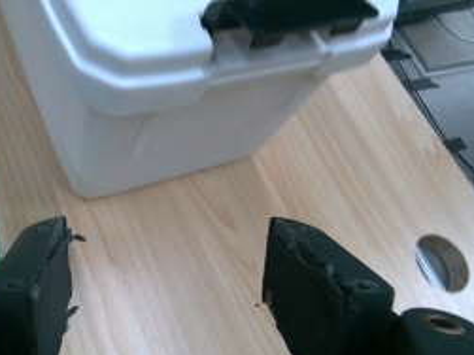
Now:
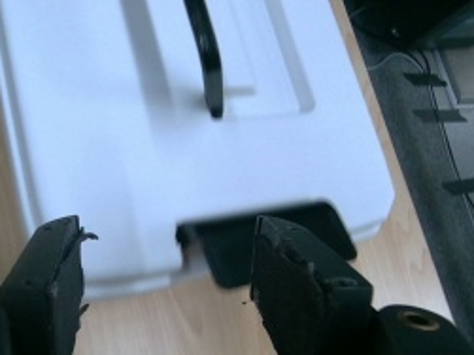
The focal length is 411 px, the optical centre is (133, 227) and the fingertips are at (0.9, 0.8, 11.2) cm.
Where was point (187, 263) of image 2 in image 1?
[215, 54]
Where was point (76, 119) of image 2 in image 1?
out of view
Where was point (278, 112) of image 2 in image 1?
out of view
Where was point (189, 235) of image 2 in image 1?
[213, 21]
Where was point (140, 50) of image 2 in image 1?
out of view
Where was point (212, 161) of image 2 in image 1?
out of view
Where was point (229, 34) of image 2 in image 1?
out of view
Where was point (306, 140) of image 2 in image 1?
out of view
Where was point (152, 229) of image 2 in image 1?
[176, 15]
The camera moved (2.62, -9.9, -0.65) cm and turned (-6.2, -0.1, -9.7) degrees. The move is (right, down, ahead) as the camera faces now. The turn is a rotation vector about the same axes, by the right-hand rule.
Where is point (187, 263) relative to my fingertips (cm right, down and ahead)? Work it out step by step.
Match in image 1: (215, 54)
Lens distortion: small
Corrected for the turn = (215, 54) rotated by (6.2, 0.1, 9.7) degrees = (253, 17)
Disparity in y = 17 - 263 = -246 px
Pixels from centre = 17 - 227 = -210 px
Depth = (focal length × move down - pixels from centre × move ahead) / disparity = (411 × (-9.9) - (-210) × (-0.65)) / (-246) = (-4068.9 - 136.5) / (-246) = -4205.4 / (-246) = 17.1 cm
Right of the camera = (x - centre x) × depth / focal length = (187 - 133) × 17.1 / 411 = 2.2 cm
Down from the camera = (y - centre y) × depth / focal length = (263 - 227) × 17.1 / 411 = 1.5 cm
From the fingertips = (right, down, depth) - fingertips = (2.2, 1.5, 17.1) - (0.9, 0.8, 11.2) = (1.3, 0.7, 5.9) cm
Is that point where the fingertips would close? no
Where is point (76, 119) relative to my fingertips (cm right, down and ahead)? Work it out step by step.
Match in image 1: out of view, so can't triangulate
Depth ≈ 16.6 cm
Right of the camera = (x - centre x) × depth / focal length = (76 - 133) × 16.6 / 411 = -2.3 cm
Down from the camera = (y - centre y) × depth / focal length = (119 - 227) × 16.6 / 411 = -4.4 cm
From the fingertips = (right, down, depth) - fingertips = (-2.3, -4.4, 16.6) - (0.9, 0.8, 11.2) = (-3.2, -5.2, 5.4) cm
Is that point where the fingertips would close? no
